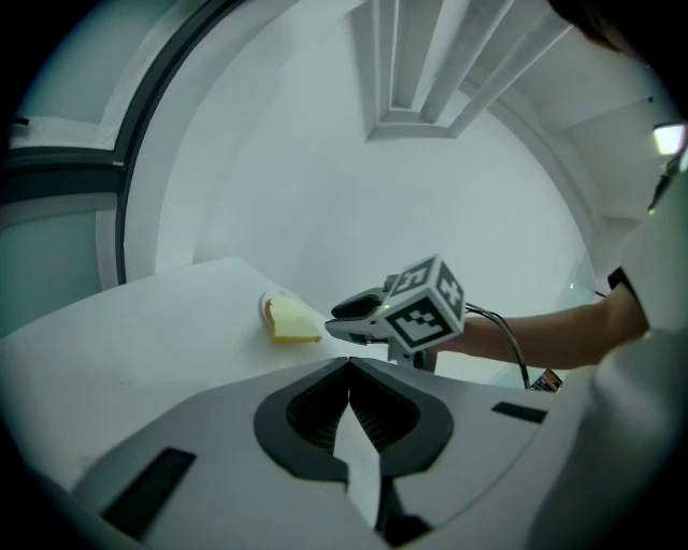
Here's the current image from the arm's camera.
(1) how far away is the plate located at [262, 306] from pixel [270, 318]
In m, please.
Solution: about 0.061 meters
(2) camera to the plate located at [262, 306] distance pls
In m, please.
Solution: about 0.363 meters
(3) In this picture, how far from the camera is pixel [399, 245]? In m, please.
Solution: about 1.086 meters
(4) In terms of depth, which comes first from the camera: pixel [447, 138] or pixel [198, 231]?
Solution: pixel [198, 231]
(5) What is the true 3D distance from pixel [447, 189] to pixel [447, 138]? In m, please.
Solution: about 0.407 meters
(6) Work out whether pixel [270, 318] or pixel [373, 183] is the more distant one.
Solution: pixel [373, 183]
